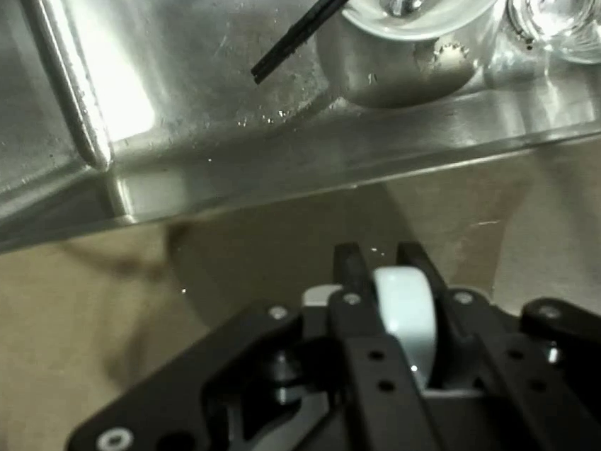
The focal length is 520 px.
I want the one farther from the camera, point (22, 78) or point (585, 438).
point (22, 78)
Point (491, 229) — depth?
0.193 metres
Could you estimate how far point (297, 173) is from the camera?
0.361 metres
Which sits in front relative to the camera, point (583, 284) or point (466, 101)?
point (583, 284)
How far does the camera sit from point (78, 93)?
0.376 metres
